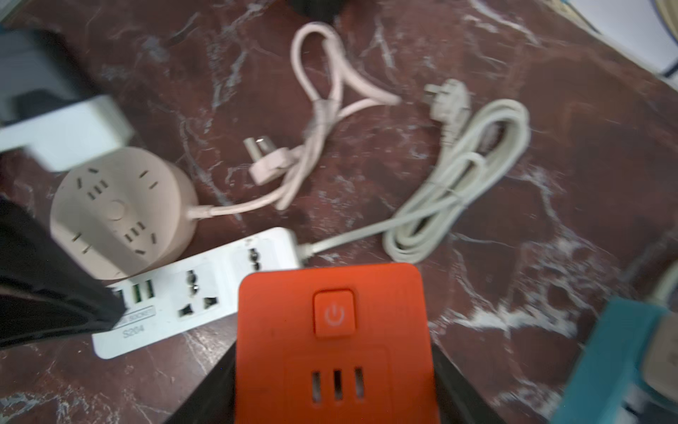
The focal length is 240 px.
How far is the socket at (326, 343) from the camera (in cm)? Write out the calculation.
Physical size ~ 5.8 cm
Opposite edges: (236, 343), (430, 343)
Apparent size = 430 - 236 = 194 px
Distance from the camera = focal length * physical size / apparent size = 240 * 5.8 / 194 = 7.2 cm
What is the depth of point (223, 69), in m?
0.240
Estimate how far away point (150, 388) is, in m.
0.200
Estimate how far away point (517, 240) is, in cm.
22.6
